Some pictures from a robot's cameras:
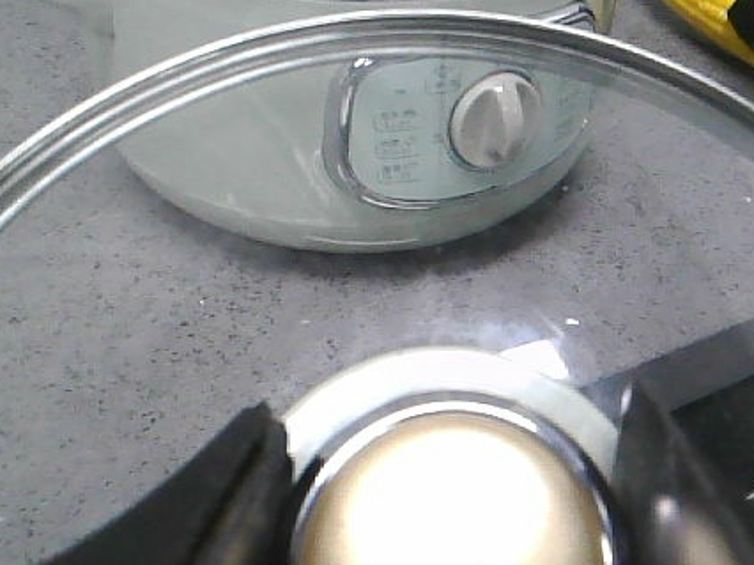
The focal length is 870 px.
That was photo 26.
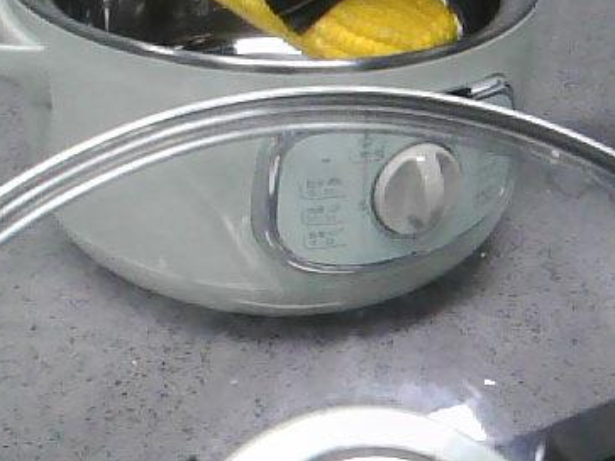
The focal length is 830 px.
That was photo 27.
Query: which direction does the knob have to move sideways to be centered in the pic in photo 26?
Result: Left
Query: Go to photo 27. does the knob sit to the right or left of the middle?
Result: Right
